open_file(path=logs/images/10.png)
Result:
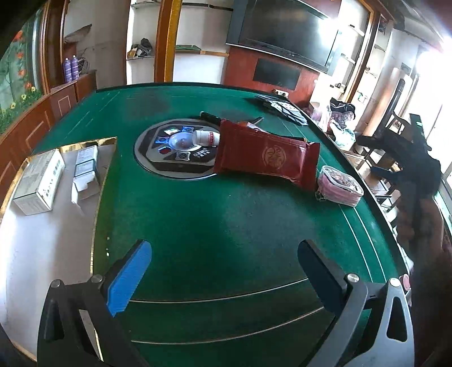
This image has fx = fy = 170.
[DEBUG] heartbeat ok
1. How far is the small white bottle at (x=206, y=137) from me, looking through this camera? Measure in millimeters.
approximately 291 millimetres
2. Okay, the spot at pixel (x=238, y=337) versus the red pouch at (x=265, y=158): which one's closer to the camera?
the spot at pixel (x=238, y=337)
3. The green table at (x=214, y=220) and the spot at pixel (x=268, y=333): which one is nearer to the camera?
the spot at pixel (x=268, y=333)
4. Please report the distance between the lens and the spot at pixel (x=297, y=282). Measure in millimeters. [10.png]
approximately 171 millimetres
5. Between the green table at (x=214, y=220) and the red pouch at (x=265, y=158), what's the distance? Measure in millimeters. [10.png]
approximately 120 millimetres
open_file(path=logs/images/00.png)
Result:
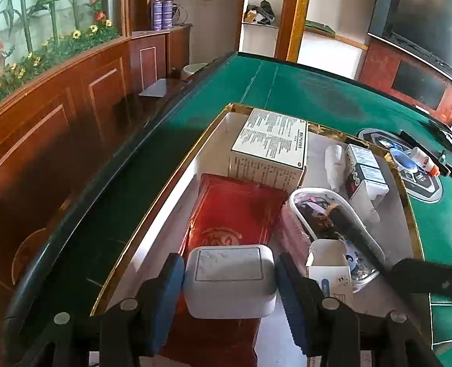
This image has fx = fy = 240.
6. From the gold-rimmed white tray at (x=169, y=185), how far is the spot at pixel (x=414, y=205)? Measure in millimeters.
approximately 312 millimetres
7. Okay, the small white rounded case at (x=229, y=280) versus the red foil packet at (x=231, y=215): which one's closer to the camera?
the small white rounded case
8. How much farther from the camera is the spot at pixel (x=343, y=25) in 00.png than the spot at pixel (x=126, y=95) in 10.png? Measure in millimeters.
752 millimetres
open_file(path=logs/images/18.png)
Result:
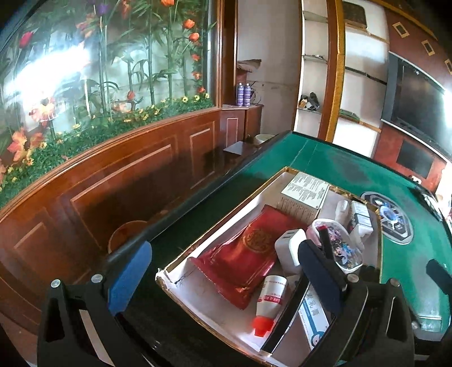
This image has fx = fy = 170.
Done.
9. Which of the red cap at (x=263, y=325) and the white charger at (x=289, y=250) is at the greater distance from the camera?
the white charger
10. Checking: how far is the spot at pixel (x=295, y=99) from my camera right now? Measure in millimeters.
approximately 1279 millimetres
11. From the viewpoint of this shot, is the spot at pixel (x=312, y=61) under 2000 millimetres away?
yes
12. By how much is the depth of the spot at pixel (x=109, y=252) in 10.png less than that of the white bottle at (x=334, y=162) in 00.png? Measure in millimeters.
104 millimetres
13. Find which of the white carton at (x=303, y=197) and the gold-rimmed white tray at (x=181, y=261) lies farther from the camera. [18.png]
the white carton
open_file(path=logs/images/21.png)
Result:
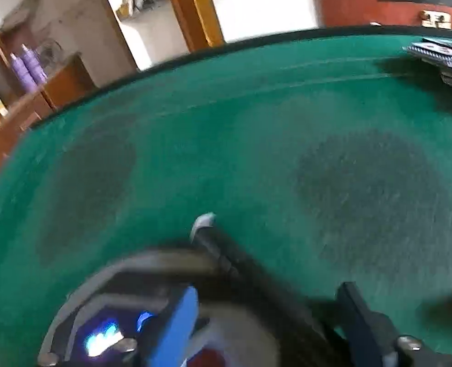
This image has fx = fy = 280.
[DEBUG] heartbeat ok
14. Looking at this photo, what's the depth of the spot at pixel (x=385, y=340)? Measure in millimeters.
approximately 65 millimetres
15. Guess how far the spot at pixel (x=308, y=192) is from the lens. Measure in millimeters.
approximately 162 millimetres
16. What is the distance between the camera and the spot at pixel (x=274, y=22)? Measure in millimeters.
approximately 1182 millimetres
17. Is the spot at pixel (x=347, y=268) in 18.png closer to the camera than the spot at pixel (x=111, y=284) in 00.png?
no
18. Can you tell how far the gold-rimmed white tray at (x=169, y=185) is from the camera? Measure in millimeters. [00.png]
approximately 192 millimetres
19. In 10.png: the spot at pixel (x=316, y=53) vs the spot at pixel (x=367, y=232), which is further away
the spot at pixel (x=316, y=53)
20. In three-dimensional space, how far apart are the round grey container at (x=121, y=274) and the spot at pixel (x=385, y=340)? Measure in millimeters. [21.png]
approximately 150 millimetres
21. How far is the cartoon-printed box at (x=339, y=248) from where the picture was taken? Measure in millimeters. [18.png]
approximately 187 millimetres
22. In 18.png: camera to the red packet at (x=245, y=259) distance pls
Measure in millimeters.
approximately 194 millimetres
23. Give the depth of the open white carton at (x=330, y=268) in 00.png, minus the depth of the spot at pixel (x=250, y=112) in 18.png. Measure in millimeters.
-1331 millimetres
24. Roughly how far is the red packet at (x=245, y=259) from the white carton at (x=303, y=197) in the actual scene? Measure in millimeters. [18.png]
approximately 139 millimetres
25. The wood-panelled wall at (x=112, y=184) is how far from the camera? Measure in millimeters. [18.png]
approximately 752 millimetres
